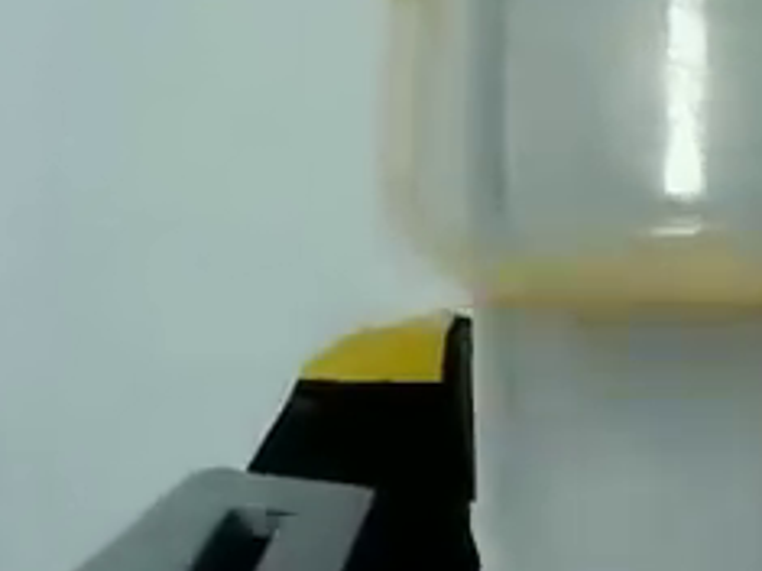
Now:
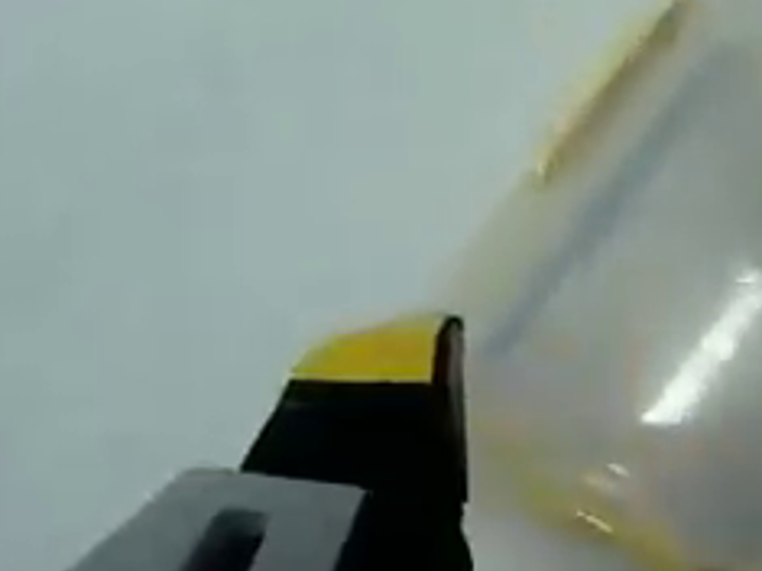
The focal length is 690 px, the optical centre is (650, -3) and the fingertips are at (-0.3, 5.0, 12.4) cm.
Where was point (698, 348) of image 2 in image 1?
[671, 63]
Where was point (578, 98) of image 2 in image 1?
out of view
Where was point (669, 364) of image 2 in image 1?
[656, 106]
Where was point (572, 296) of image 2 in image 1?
[519, 89]
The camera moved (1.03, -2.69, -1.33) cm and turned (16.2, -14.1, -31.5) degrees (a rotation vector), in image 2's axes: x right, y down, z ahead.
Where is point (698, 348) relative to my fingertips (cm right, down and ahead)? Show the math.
Match in image 1: (671, 63)
Lens distortion: too large to triangulate
Estimated depth ~ 19.4 cm
Right of the camera ~ 1.5 cm
Down from the camera ~ 10.9 cm
Offset = (right, down, depth) - fingertips = (1.5, 10.9, 19.4) - (-0.3, 5.0, 12.4) = (1.8, 5.9, 7.0) cm
Between the fingers? no
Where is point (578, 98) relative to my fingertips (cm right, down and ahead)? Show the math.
Match in image 1: out of view, so can't triangulate
Estimated depth ~ 24.8 cm
Right of the camera = (x - centre x) * depth / focal length = (578 - 650) * 24.8 / 690 = -2.6 cm
Down from the camera = (y - centre y) * depth / focal length = (98 - (-3)) * 24.8 / 690 = 3.6 cm
Offset = (right, down, depth) - fingertips = (-2.6, 3.6, 24.8) - (-0.3, 5.0, 12.4) = (-2.3, -1.4, 12.4) cm
Between the fingers? no
